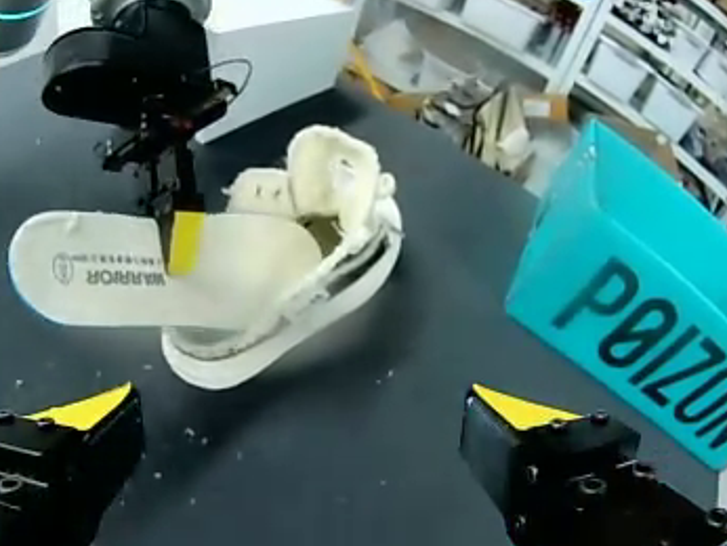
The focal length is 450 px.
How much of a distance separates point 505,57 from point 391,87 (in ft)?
2.231

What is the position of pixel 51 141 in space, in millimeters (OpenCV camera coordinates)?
(-354, -147, 398)

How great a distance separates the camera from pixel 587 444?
0.259ft

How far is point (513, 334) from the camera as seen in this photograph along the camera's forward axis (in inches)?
17.41

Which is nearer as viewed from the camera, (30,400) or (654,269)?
(30,400)

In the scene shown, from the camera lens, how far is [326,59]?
23.79 inches

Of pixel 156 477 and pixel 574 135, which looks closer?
pixel 156 477

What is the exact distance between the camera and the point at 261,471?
27.6cm

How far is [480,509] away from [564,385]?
0.173 meters

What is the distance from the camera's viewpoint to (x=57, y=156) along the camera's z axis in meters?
0.388

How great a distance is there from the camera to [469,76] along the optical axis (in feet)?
7.116

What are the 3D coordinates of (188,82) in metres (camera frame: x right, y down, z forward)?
(-0.108, -0.119, 0.243)

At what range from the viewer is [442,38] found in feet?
7.302

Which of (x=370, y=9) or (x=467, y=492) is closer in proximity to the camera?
(x=467, y=492)

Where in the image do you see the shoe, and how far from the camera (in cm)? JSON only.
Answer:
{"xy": [320, 177], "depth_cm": 34.7}

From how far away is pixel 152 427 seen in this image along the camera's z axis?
26.6 cm

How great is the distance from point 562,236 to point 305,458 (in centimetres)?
29.3

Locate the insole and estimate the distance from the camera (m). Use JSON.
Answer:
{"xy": [97, 267], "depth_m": 0.208}

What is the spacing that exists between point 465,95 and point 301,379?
1873mm
